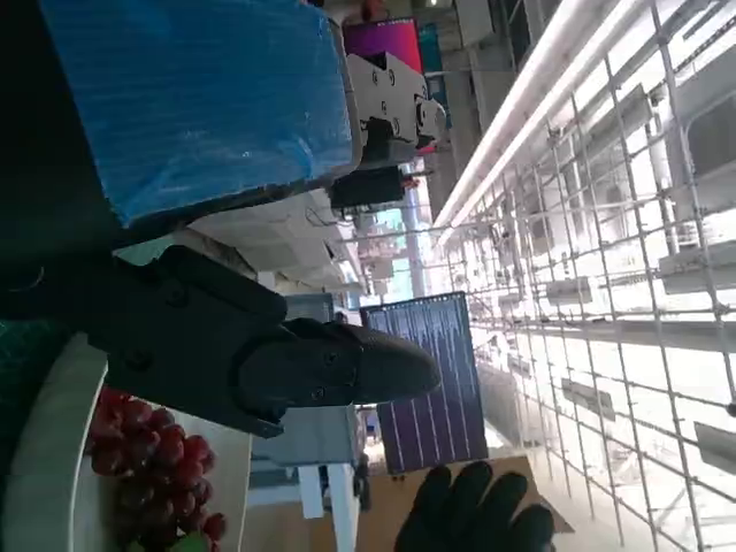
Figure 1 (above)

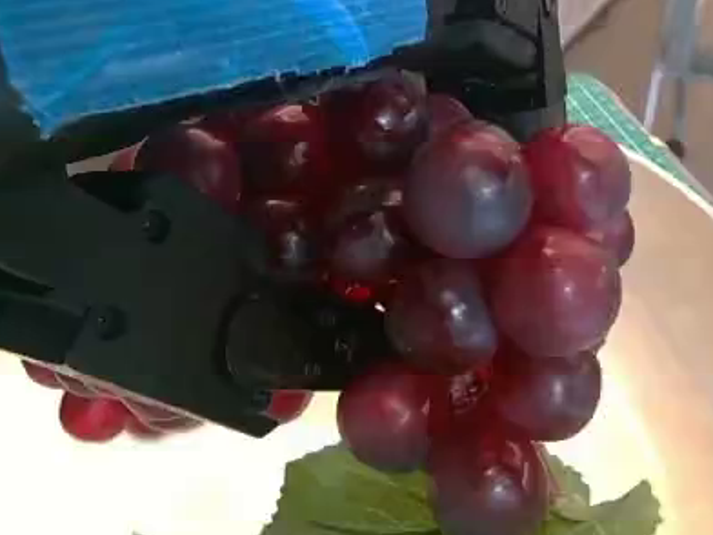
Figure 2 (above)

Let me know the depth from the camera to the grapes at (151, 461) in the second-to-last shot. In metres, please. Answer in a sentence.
The distance between the lens and the grapes at (151, 461) in the second-to-last shot is 0.287 metres.
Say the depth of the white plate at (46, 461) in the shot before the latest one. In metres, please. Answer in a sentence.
The photo places the white plate at (46, 461) in the shot before the latest one at a depth of 0.203 metres.
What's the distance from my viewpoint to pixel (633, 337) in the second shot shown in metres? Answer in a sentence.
Along the camera's viewing axis, pixel (633, 337) in the second shot shown is 0.241 metres out.
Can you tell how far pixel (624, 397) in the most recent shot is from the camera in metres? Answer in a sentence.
In camera coordinates, pixel (624, 397) in the most recent shot has a depth of 0.229 metres.
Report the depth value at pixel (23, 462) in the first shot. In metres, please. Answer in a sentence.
The camera is separated from pixel (23, 462) in the first shot by 0.207 metres.
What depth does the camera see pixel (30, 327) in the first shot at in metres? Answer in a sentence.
From the lens, pixel (30, 327) in the first shot is about 0.250 metres away.
